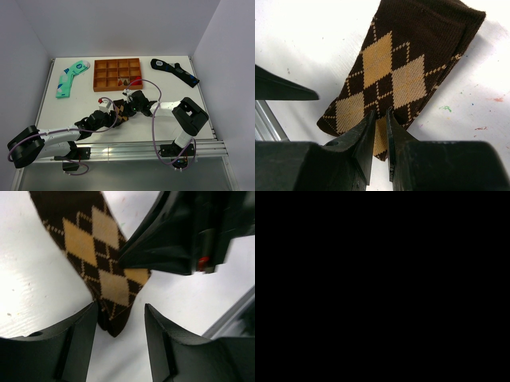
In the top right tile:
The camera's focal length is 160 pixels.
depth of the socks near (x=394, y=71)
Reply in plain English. The photo places the socks near (x=394, y=71) at a depth of 0.139 metres.
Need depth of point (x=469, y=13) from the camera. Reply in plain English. From the viewpoint of this photo, point (x=469, y=13) is 0.106 metres away.
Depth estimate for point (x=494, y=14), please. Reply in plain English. The range from the camera to point (x=494, y=14) is 0.120 metres.
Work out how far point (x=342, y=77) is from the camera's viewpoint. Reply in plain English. The distance between the camera and point (x=342, y=77) comes out to 0.191 metres.
